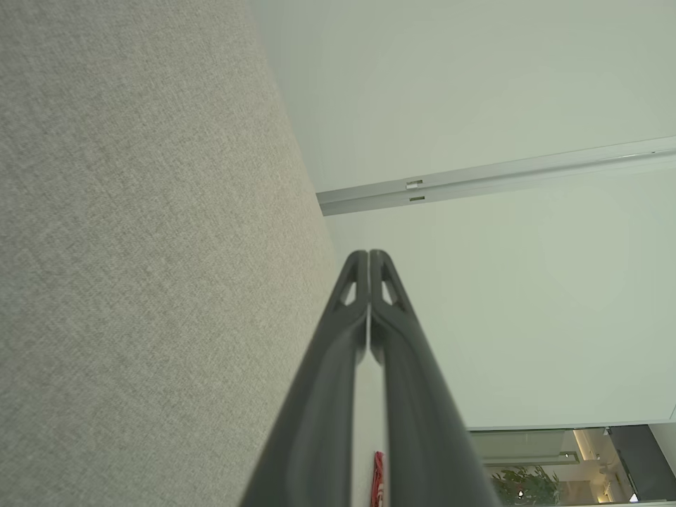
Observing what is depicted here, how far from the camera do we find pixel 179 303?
0.649 ft

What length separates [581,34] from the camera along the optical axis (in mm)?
466

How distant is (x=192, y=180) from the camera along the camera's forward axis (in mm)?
218

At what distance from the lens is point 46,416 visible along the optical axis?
0.13m

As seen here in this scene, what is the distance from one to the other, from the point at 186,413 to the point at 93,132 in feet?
0.49

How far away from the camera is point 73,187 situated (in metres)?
0.15

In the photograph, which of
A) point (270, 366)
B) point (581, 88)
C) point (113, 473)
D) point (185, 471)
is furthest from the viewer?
point (581, 88)

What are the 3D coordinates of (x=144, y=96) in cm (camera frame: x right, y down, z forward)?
(-10.6, -8.6, 18.8)

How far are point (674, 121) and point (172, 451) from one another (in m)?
0.78

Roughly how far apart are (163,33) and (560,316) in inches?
34.25

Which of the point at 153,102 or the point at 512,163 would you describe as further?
the point at 512,163

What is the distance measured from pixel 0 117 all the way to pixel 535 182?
2.289 ft

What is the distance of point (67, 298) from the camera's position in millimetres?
141

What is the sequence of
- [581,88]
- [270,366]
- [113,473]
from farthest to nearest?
[581,88], [270,366], [113,473]

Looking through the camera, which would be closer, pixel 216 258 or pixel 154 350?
pixel 154 350

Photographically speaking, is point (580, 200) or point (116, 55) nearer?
point (116, 55)

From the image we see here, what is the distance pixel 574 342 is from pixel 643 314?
155mm

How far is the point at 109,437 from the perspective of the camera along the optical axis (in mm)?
153

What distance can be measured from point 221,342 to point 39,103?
155 mm

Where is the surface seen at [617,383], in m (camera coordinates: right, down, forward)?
(0.713, 0.334, 0.829)

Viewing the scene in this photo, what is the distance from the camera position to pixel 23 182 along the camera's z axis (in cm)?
12.9

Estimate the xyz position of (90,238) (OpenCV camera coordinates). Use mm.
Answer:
(-107, -7, 152)

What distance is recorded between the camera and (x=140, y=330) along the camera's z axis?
173mm
